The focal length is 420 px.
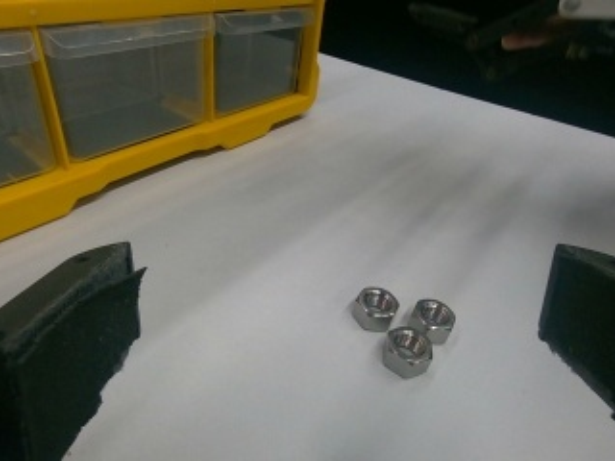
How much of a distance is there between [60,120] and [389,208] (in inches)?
8.94

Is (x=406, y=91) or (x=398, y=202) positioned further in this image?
(x=406, y=91)

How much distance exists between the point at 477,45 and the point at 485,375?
0.193 metres

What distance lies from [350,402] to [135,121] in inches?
9.10

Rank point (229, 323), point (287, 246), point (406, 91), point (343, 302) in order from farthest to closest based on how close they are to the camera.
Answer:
point (406, 91) → point (287, 246) → point (343, 302) → point (229, 323)

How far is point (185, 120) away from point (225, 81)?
47mm

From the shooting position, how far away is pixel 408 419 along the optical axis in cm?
18.3

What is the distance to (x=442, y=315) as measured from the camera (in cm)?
21.6

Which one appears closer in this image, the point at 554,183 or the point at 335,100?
the point at 554,183

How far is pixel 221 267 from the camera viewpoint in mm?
242

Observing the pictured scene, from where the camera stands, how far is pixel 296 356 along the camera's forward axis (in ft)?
0.659

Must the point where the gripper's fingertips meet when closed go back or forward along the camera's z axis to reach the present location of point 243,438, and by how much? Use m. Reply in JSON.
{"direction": "forward", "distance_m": 0.052}

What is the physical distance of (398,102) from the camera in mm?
512

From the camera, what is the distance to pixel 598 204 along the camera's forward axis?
0.369 metres

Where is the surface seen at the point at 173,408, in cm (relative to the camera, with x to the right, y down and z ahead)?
(-5.6, 7.4, 17.2)

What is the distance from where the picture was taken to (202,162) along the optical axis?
33.6 cm

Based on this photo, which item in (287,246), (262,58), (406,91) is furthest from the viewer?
(406,91)

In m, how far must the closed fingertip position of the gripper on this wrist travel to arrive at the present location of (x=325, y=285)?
0.131

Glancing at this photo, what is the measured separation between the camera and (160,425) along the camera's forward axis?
0.165 m

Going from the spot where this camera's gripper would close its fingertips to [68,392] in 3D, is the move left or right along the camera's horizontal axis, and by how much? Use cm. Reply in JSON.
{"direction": "left", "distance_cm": 4.8}

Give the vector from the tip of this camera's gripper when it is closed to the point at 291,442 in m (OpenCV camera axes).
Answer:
(-0.015, 0.078, 0.054)

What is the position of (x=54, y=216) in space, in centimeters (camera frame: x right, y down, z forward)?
(-15.6, -0.9, 25.3)

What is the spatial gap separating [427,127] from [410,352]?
0.318 metres

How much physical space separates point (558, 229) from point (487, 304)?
0.414ft

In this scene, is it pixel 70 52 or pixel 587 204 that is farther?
pixel 587 204

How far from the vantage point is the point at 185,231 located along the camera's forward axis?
0.264 meters

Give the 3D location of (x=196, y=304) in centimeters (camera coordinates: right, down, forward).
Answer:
(-5.8, 3.9, 21.8)
